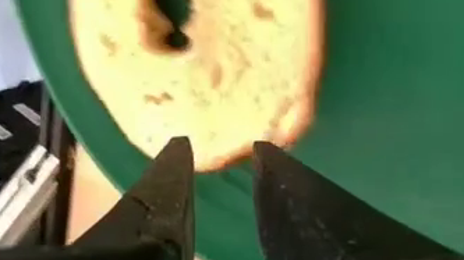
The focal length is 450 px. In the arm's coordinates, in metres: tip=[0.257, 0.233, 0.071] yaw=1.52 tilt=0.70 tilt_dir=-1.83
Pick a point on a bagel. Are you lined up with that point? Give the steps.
Bagel: pixel (192, 32)
Spot straight below the gripper: (325, 120)
Offset right in the image ≈ -0.030 m
Offset up in the image ≈ 0.031 m
Image right, in the arm's axes = (cos(yaw), sin(yaw)) = (cos(1.52), sin(1.52)) = (0.051, 0.999)
Image up, in the arm's axes = (-sin(yaw), cos(yaw)) = (-0.999, 0.051)
Move = offset right × image right + offset up × image up = -0.030 × (0.051, 0.999) + 0.031 × (-0.999, 0.051) = (-0.032, -0.028) m
New position = tip + move = (0.257, 0.233) + (-0.032, -0.028) = (0.225, 0.205) m
Distance to move = √((-0.032)² + (-0.028)²) = 0.043 m
Lined up (within 0.02 m)? 0.043 ≥ 0.02, so no
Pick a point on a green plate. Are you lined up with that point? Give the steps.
Green plate: pixel (436, 25)
Spot straight below the gripper: (325, 120)
Offset right in the image ≈ 0.029 m
Offset up in the image ≈ 0.034 m
Image right, in the arm's axes = (cos(yaw), sin(yaw)) = (cos(1.52), sin(1.52)) = (0.051, 0.999)
Image up, in the arm's axes = (-sin(yaw), cos(yaw)) = (-0.999, 0.051)
Move = offset right × image right + offset up × image up = 0.029 × (0.051, 0.999) + 0.034 × (-0.999, 0.051) = (-0.032, 0.031) m
New position = tip + move = (0.257, 0.233) + (-0.032, 0.031) = (0.225, 0.264) m
Distance to move = √((-0.032)² + 0.031²) = 0.045 m
Lined up (within 0.02 m)? 0.045 ≥ 0.02, so no
